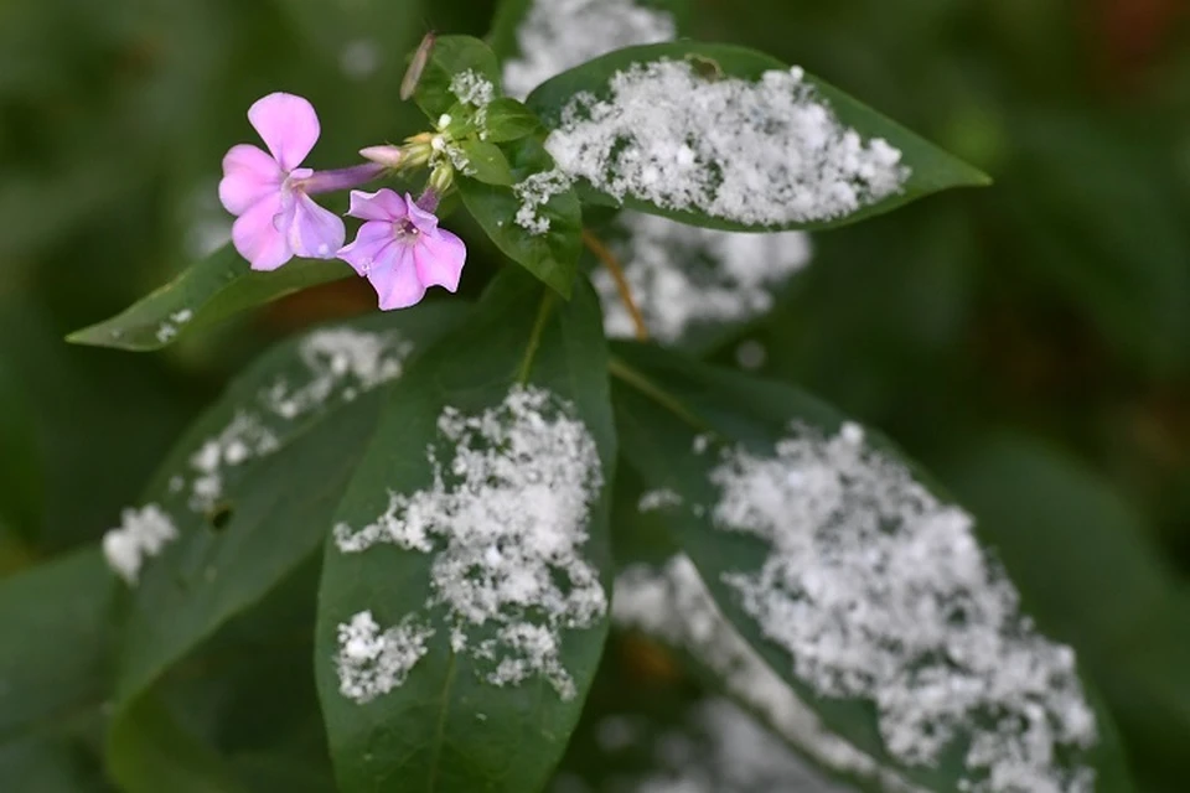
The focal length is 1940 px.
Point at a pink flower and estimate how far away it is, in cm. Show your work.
Location: (278, 188)
Edge pixels: (273, 94), (282, 264)
Size in pixels = √((282 − 273)² + (264 − 94)²) = 170 px
Real size ≈ 2.4 cm
Distance from the camera = focal length × real size ÷ size in pixels = 1940 × 2.4 ÷ 170 = 27.4 cm
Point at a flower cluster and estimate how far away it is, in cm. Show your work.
Location: (321, 232)
Edge pixels: (229, 150), (458, 279)
Size in pixels = √((458 − 229)² + (279 − 150)²) = 263 px
Real size ≈ 3.6 cm
Distance from the camera = focal length × real size ÷ size in pixels = 1940 × 3.6 ÷ 263 = 26.6 cm
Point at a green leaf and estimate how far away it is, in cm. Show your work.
Location: (749, 71)
Edge pixels: (537, 89), (987, 182)
Size in pixels = √((987 − 537)² + (182 − 89)²) = 460 px
Real size ≈ 7.0 cm
Distance from the camera = focal length × real size ÷ size in pixels = 1940 × 7.0 ÷ 460 = 29.5 cm
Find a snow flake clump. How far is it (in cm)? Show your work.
Location: (724, 146)
Edge pixels: (560, 124), (907, 174)
Size in pixels = √((907 − 560)² + (174 − 124)²) = 351 px
Real size ≈ 5.3 cm
Distance from the camera = focal length × real size ÷ size in pixels = 1940 × 5.3 ÷ 351 = 29.3 cm
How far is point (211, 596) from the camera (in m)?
0.325
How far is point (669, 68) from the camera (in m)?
0.296
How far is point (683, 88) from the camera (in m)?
0.295
